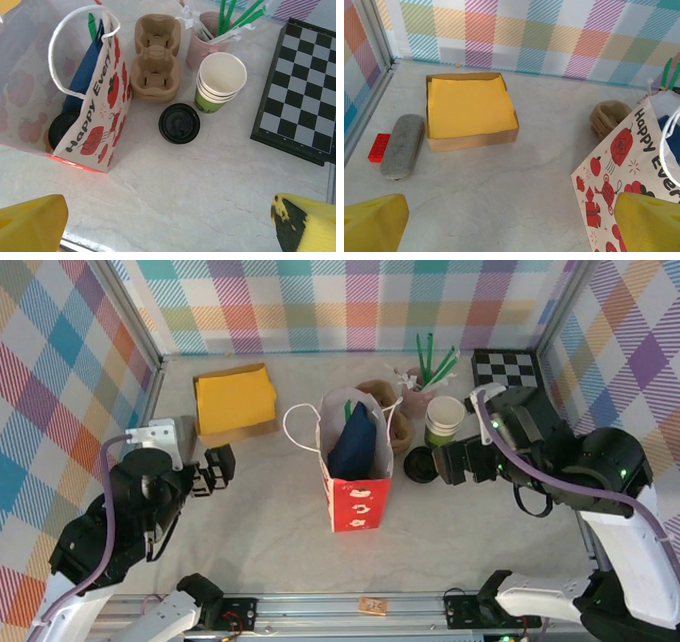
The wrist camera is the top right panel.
[request] I want to know how far the yellow-lined box at pixel (470,110) is from the camera. Measure in metres.
[reply] ~0.530 metres
[request] Along the viewing direction, how far away is the spot at (508,14) (metres)?
[reply] ~0.582 metres
[request] What is the depth value of the spot at (522,191) (metres)?
[reply] ~0.451 metres
[request] How much is the distance from the spot at (515,169) to the yellow-lined box at pixel (470,110) (metres)?
[reply] ~0.187 metres
